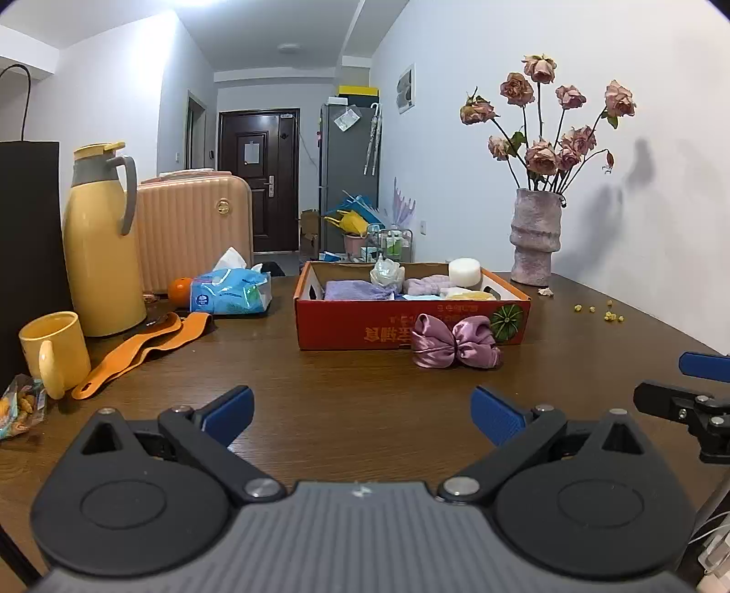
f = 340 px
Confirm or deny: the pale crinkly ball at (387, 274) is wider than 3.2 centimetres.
yes
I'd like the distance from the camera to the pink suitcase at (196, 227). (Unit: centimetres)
about 58.5 centimetres
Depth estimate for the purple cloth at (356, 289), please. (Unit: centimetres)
about 57.2 centimetres
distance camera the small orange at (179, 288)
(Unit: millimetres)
about 546 millimetres
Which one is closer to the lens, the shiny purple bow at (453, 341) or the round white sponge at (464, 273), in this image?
the shiny purple bow
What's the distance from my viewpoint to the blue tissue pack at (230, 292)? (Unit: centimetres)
about 52.2 centimetres
